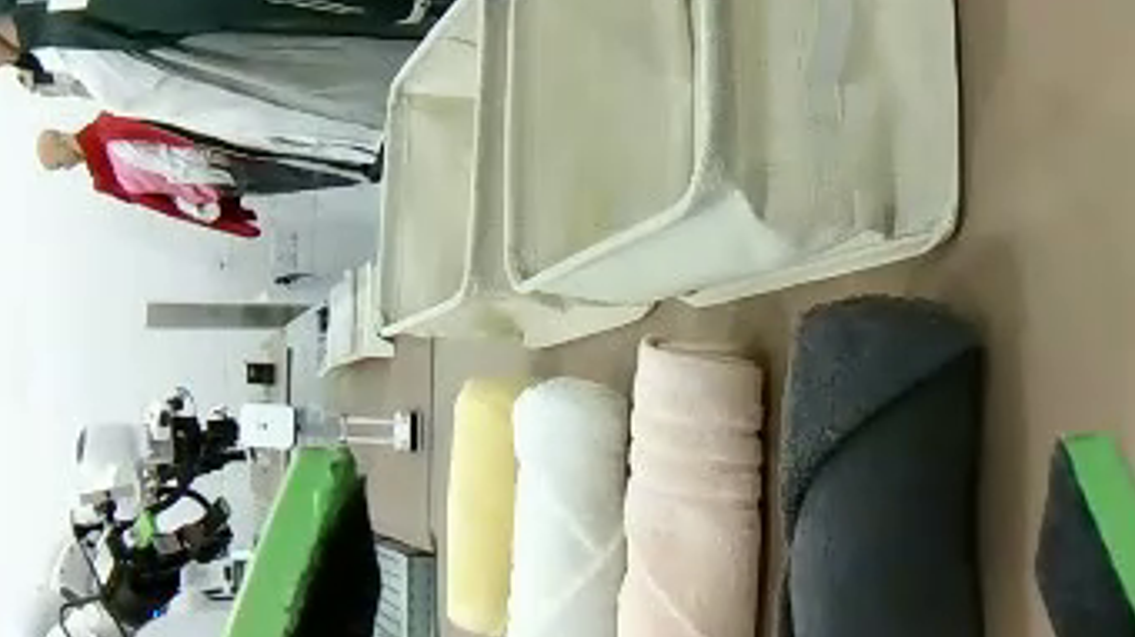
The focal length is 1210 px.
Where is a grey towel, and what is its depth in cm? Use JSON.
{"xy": [879, 438], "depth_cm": 46.5}
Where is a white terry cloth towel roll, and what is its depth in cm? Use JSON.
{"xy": [569, 421], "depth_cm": 76.7}
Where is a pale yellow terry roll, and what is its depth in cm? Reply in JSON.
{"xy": [479, 471], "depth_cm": 93.0}
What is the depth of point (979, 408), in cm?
49.3
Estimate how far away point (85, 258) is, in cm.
463.7
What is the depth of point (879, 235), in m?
0.524
